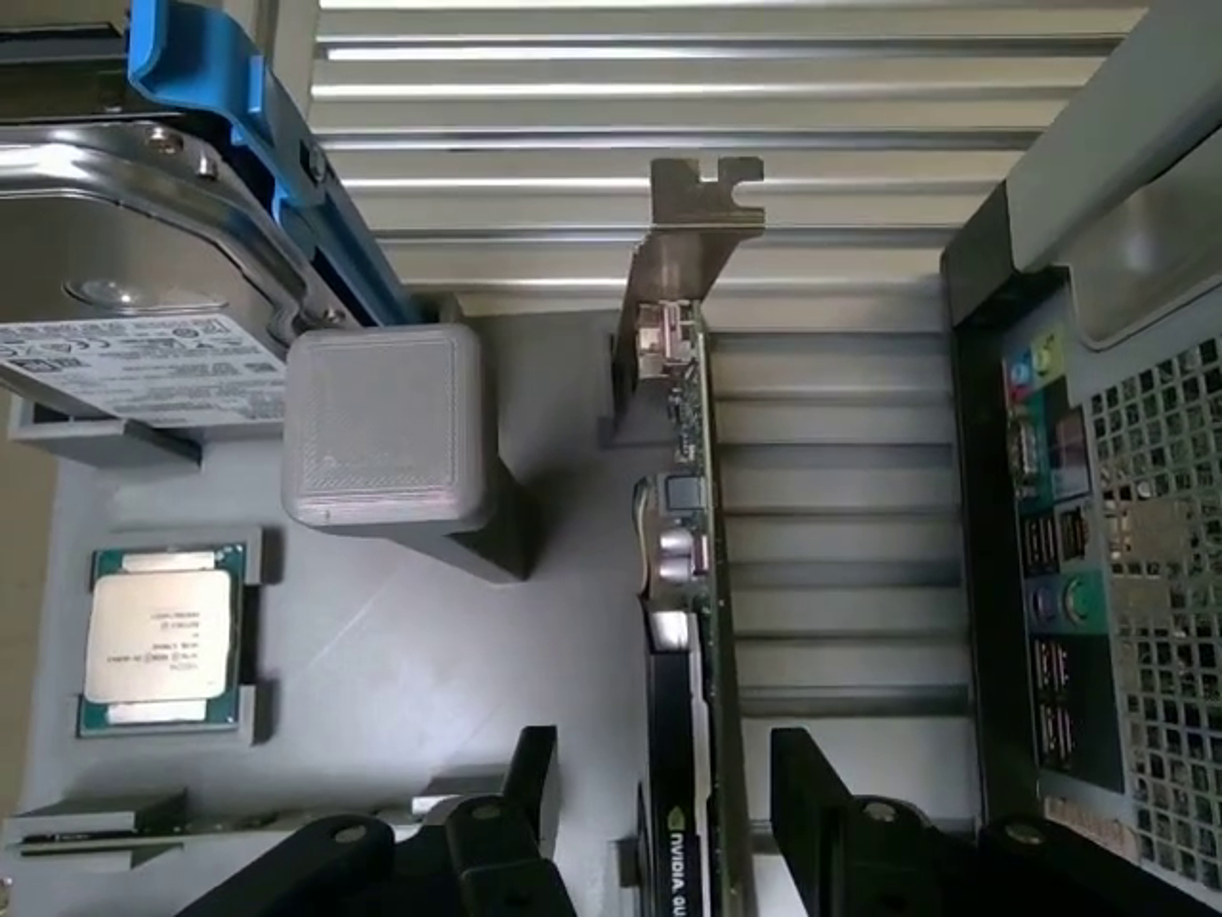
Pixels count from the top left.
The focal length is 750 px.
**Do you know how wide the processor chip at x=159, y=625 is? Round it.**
4cm

